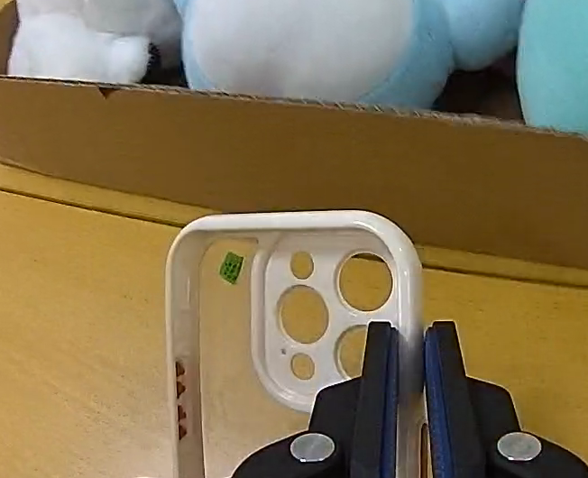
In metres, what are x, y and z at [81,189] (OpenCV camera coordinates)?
(-0.126, -0.026, 0.310)

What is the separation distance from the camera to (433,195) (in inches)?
7.72

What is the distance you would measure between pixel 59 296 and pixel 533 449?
0.245 m

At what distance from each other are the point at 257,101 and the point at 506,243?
10.9 centimetres

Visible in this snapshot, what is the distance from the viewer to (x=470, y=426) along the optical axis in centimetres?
8.6

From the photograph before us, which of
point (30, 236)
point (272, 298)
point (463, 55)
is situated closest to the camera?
point (272, 298)

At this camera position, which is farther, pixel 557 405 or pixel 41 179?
pixel 41 179

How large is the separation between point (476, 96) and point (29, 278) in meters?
0.256

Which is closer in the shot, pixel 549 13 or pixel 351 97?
pixel 549 13

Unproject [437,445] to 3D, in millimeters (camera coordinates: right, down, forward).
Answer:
(22, 34, 85)

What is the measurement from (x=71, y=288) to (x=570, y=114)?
237 mm

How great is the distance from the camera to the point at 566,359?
18.3 centimetres

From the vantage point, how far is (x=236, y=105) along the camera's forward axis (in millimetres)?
194

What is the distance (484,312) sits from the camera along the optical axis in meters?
0.205

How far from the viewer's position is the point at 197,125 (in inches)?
8.52

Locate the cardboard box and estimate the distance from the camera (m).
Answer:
[392,164], 0.189 m

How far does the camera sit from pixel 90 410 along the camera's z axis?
8.72 inches

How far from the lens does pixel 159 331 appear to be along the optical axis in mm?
238

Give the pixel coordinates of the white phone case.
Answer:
[292, 337]
